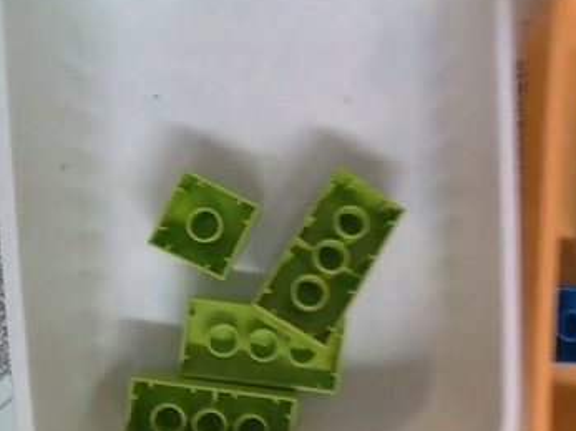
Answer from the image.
Give the depth of point (x=180, y=82) relative to the camera. (in mm)
Answer:
275 millimeters.
What's the range from the camera to point (x=161, y=206), in mm?
Answer:
274 millimeters from the camera.
What's the camera depth reading for point (x=32, y=50), in mm?
Answer:
It's 228 millimeters away.
